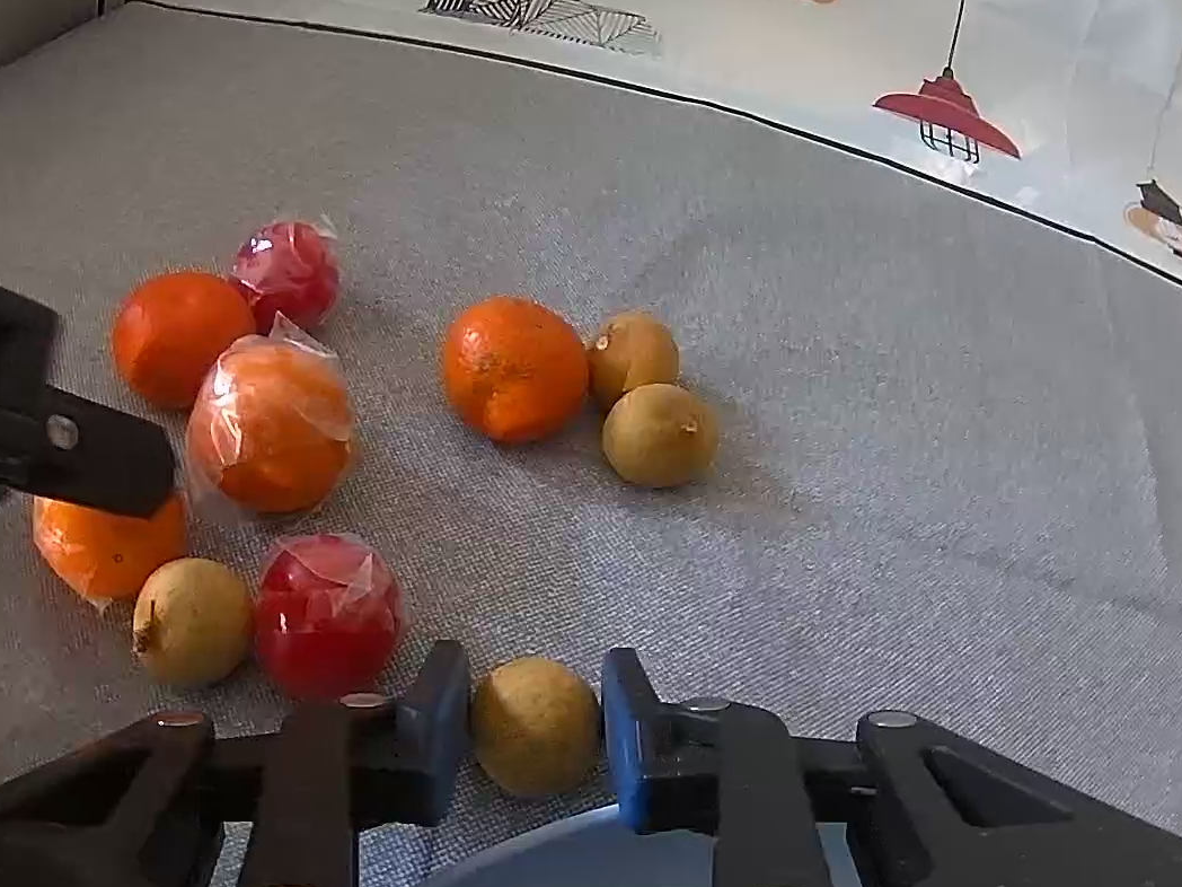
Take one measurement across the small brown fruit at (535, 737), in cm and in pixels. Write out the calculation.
Actual size ≈ 2.4 cm
Endpoints: (535, 656), (535, 797)
Size in pixels = 797 − 656 = 141 px
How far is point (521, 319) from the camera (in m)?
0.213
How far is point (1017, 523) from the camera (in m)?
0.219
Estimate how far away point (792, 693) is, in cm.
18.2
